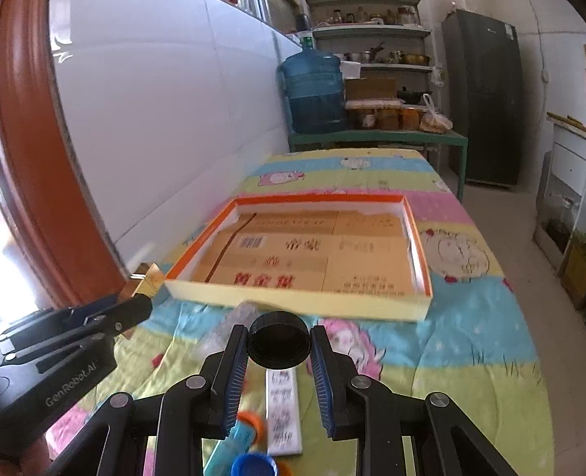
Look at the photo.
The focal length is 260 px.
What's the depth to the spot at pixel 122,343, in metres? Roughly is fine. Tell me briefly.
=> Maybe 0.24 m.
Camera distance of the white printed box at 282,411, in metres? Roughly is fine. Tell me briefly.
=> Around 0.16 m.
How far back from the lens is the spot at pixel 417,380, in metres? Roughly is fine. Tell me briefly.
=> Around 0.17 m.
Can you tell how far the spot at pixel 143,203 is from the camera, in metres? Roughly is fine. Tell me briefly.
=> It's 0.36 m away.
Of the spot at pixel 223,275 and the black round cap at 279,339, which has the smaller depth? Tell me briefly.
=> Going with the black round cap at 279,339.
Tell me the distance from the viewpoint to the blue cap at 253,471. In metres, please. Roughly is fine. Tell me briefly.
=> 0.12 m.
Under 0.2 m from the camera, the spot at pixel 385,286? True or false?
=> false
